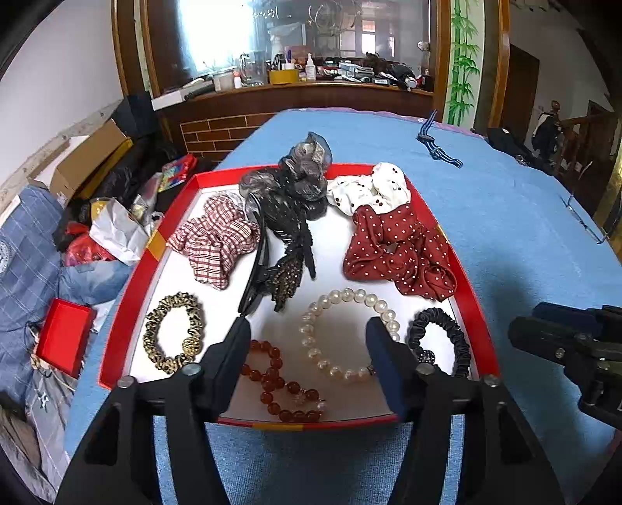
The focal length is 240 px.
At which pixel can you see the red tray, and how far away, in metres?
(470, 296), 0.149 metres

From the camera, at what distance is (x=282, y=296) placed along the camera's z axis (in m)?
0.159

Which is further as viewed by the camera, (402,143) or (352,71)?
(352,71)

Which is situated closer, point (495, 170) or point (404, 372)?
point (404, 372)

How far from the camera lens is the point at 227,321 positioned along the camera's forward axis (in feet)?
0.539

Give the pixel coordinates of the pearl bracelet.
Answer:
[345, 333]

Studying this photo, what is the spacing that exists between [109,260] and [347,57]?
3.780ft

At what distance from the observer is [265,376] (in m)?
0.133

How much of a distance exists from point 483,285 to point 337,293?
0.146 meters

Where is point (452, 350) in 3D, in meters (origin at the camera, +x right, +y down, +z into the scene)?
(0.105, 0.067, 0.144)

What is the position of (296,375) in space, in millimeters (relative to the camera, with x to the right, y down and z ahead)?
(-8, 73, 139)

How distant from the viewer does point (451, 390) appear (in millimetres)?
62

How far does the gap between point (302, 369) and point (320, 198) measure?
152 mm

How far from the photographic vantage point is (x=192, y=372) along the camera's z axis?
6.8 centimetres

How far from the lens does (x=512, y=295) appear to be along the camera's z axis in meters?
0.172

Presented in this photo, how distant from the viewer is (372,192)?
228 millimetres

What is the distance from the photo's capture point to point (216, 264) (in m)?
0.167

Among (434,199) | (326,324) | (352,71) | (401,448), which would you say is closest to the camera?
(401,448)

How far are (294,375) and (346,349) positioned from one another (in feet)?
0.124
